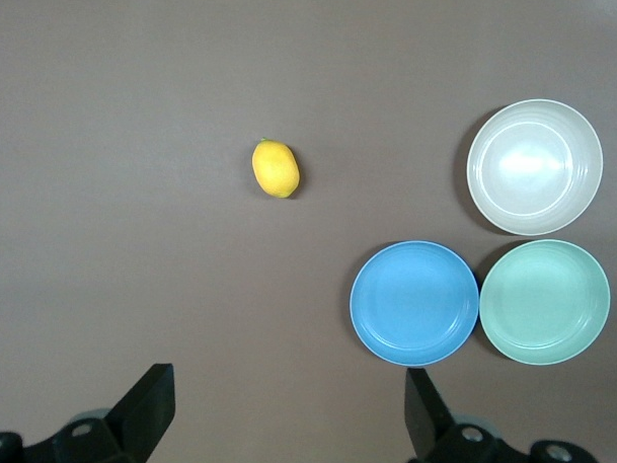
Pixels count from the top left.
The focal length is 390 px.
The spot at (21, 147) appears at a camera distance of 626 mm.
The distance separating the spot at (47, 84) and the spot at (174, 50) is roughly 208 mm.
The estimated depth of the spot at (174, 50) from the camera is 602 mm.
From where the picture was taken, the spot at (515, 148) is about 584 mm away.
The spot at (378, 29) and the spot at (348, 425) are 629 mm apart.
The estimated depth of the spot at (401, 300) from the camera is 617 mm.
